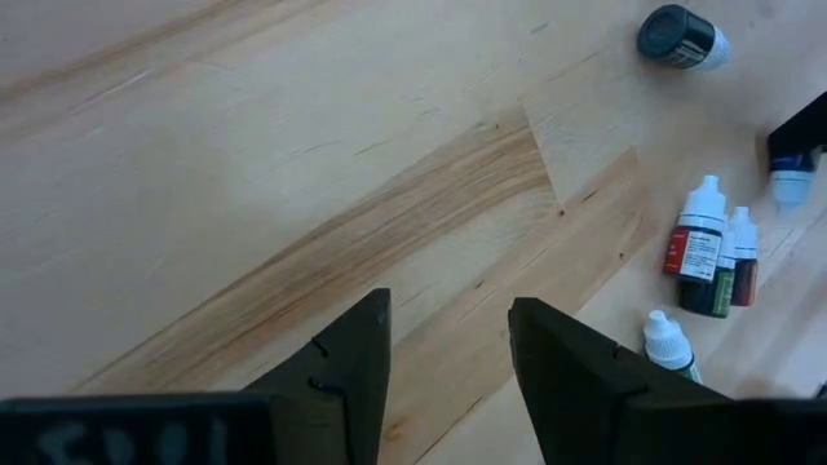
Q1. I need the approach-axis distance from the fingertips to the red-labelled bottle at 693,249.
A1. 7 cm

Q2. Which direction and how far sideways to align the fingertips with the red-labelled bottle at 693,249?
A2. 11 cm right

